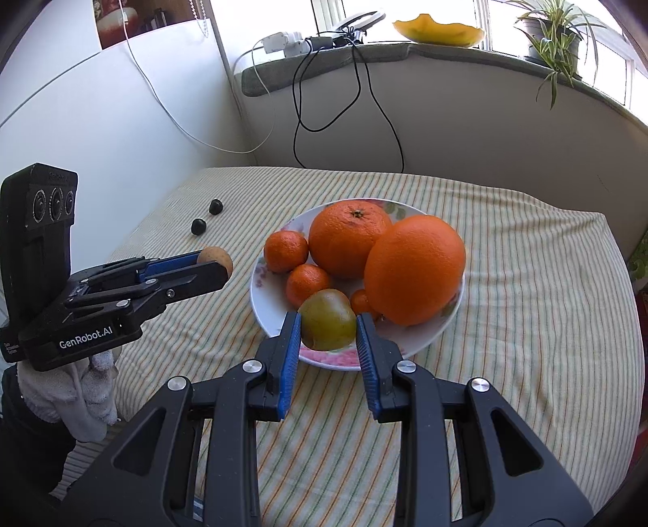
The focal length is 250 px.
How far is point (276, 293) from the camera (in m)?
0.208
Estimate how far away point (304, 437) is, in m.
0.139
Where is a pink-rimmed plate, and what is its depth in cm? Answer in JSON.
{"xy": [271, 306], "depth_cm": 19.5}
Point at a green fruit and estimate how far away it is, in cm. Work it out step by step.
Location: (327, 313)
Edges: (324, 289), (331, 350)
Size in the image = sqrt((331 - 324)**2 + (350 - 289)**2) = 61 px
True size ~ 3.1 cm
Distance from the camera = focal length * true size / size in the image = 250 * 3.1 / 61 = 12.7 cm
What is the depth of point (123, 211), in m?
0.382
